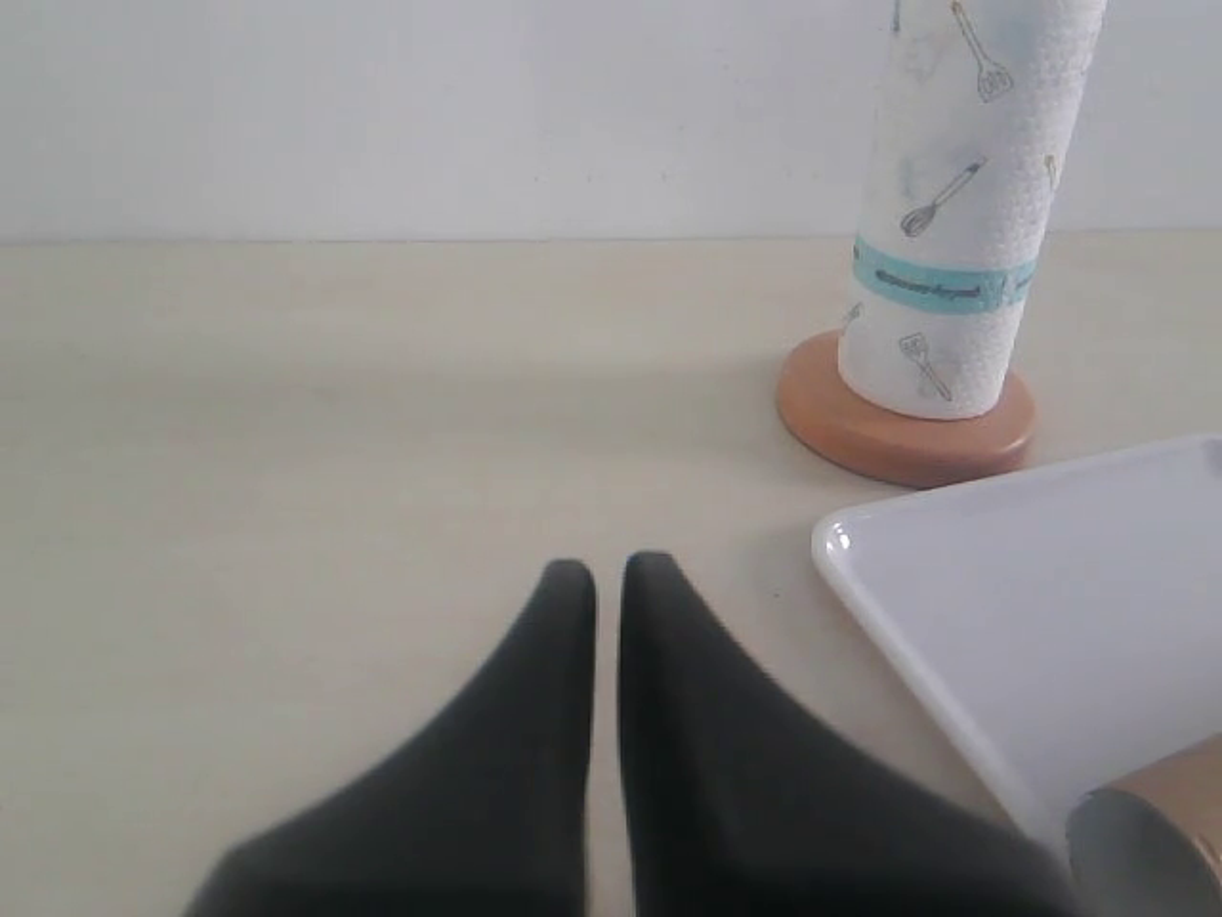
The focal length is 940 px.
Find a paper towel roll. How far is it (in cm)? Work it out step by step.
Position in the image: (986, 77)
Opposite edges: (867, 183), (1047, 215)
Apparent span = √((1047 - 867)² + (215 - 183)²) = 183 px
Physical span ≈ 7.3 cm
Depth = focal length · physical span / apparent span = 940 · 7.3 / 183 = 37.5 cm
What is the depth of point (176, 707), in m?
0.322
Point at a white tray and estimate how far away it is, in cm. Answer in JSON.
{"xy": [1041, 602], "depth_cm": 37.8}
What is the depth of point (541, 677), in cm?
8.4
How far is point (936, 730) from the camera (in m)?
0.326
